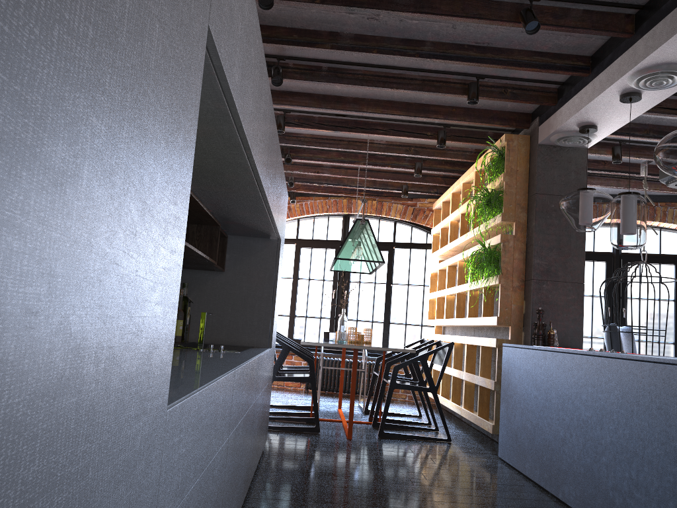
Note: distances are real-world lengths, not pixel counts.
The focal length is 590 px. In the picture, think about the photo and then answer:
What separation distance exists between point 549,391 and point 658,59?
6.40 ft

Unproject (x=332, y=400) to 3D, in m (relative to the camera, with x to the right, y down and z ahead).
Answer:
(-0.07, 1.70, 6.99)

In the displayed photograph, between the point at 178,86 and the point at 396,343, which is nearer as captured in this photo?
the point at 178,86

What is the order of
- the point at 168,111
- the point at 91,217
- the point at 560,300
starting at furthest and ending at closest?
the point at 560,300, the point at 168,111, the point at 91,217

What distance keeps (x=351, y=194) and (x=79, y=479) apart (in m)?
7.24

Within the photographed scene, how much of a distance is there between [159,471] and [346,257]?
4.24 m

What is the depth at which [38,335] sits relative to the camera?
0.52 m

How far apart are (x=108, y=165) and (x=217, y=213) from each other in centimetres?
250

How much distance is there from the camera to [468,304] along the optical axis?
552 cm

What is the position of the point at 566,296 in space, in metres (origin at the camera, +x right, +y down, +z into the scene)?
(1.74, 0.30, 4.48)

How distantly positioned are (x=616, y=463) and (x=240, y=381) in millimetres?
1794

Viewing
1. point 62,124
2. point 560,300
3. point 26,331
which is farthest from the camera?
point 560,300

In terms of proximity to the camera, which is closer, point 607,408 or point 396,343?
point 607,408

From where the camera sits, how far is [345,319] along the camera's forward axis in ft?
17.4

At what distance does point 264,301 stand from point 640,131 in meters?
3.41

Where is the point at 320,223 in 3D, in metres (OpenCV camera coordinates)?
(-1.36, -2.64, 45.62)

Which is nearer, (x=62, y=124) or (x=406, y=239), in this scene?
(x=62, y=124)

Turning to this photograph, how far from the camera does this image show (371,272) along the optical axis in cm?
619

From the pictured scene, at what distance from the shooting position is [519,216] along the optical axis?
4.69 m

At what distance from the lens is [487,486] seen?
3.47 meters

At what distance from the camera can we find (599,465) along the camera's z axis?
2.85m

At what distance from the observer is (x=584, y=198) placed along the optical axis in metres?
3.96

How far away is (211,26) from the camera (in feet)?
3.75
